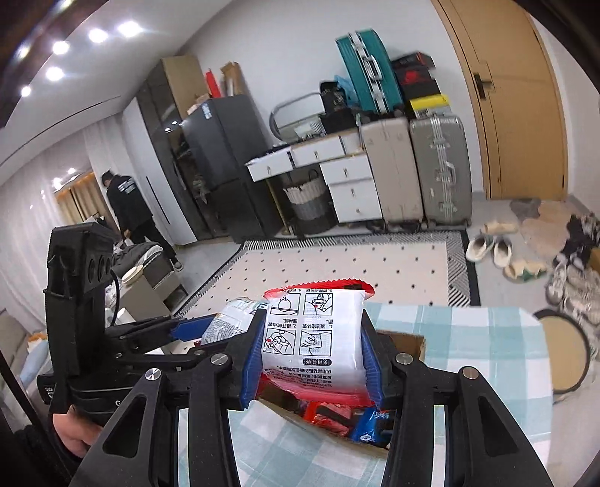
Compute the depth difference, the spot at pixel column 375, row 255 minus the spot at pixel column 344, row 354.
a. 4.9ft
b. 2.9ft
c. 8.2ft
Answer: a.
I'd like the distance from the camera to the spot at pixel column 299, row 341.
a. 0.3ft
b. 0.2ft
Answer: a.
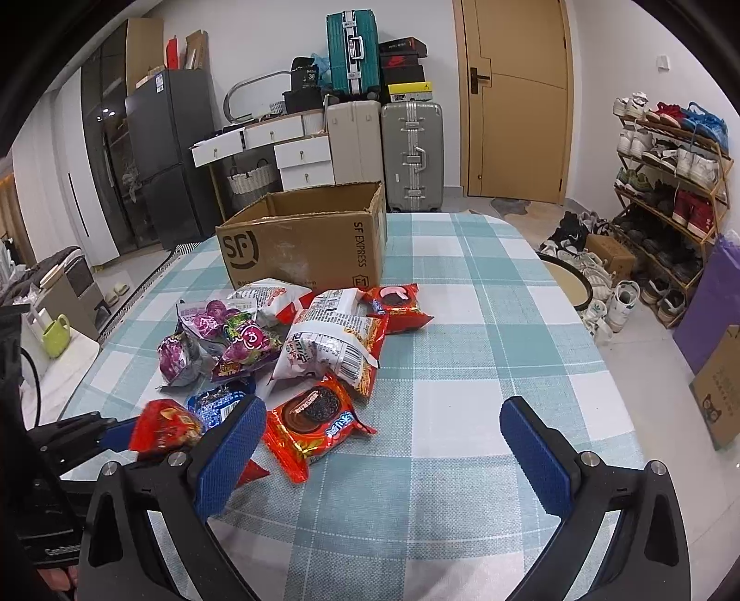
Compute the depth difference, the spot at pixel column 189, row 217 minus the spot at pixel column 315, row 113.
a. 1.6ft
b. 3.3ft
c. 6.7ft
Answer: a.
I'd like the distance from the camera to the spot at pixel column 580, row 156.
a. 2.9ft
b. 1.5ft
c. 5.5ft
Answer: c.
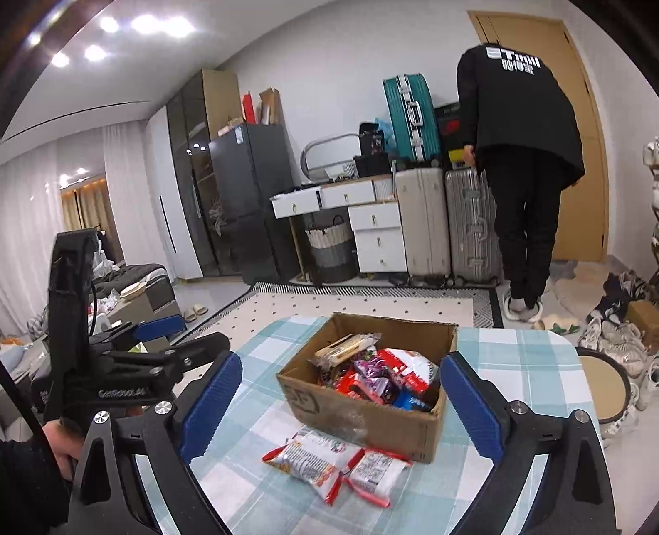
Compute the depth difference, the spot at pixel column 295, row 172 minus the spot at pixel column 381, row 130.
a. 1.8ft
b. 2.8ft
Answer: b.
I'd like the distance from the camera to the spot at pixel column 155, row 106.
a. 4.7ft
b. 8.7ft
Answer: b.
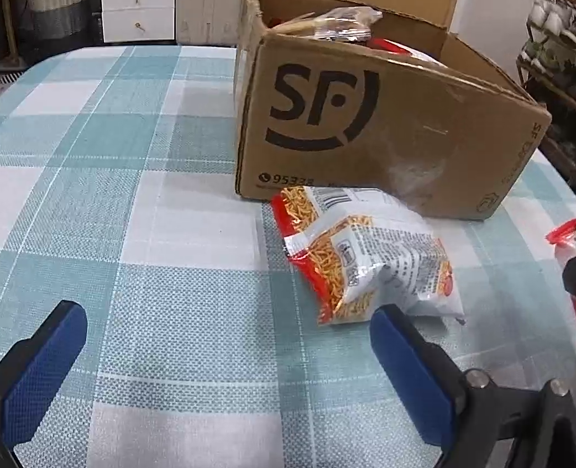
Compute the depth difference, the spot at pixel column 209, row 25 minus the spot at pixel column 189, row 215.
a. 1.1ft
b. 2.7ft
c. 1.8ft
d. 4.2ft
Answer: d.
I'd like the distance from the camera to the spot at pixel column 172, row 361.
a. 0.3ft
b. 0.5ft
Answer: b.
